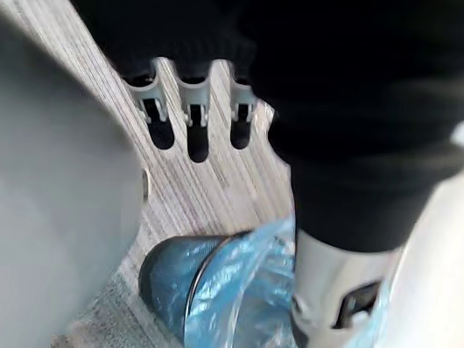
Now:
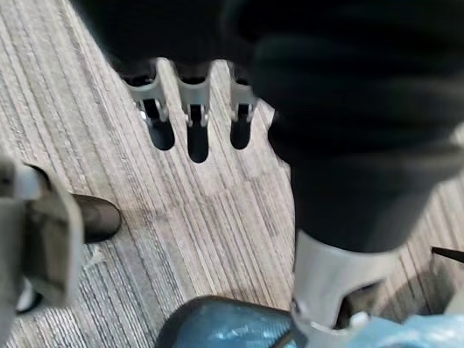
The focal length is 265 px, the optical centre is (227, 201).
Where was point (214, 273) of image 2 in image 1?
[179, 220]
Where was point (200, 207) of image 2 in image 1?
[163, 169]
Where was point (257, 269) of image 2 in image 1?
[213, 214]
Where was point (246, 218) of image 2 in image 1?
[201, 175]
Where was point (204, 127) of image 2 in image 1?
on the gripper
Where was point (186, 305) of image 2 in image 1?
[159, 244]
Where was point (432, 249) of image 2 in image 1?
hidden
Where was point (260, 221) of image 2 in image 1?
[213, 177]
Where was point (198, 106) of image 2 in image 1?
on the gripper
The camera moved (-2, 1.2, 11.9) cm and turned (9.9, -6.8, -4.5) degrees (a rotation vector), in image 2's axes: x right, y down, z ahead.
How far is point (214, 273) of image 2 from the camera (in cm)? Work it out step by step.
Same point in image 1: (179, 220)
Lens distortion: small
Without the rotation = (179, 220) rotated by (-9.9, 6.8, 4.5) degrees = (207, 264)
Shift in y = 264 - 273 = -9 px, too small to triangulate
Estimated depth: about 42.9 cm
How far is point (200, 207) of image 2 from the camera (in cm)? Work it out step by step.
Same point in image 1: (163, 169)
Lens distortion: small
Without the rotation = (163, 169) rotated by (-9.9, 6.8, 4.5) degrees = (197, 212)
Shift in y = 212 - 207 = 5 px, too small to triangulate
Estimated depth: about 43.8 cm
